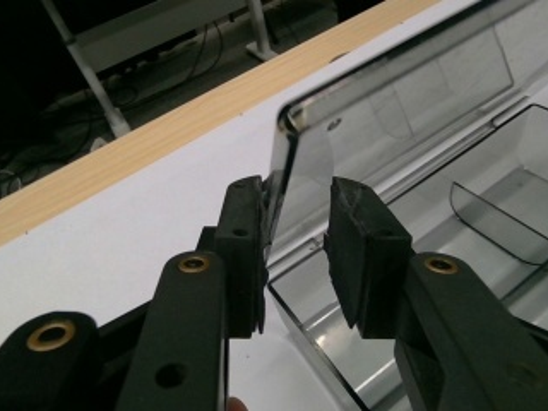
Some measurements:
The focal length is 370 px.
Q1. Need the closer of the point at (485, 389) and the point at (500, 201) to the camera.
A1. The point at (485, 389).

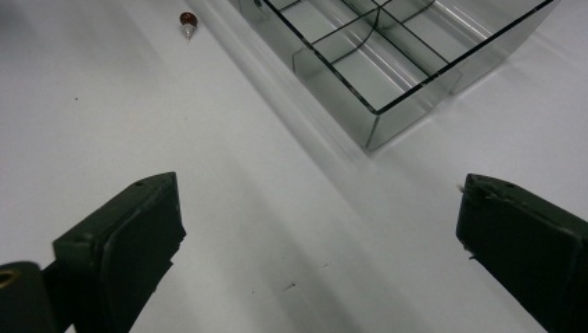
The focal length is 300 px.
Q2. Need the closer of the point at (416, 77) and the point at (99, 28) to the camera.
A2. The point at (416, 77).

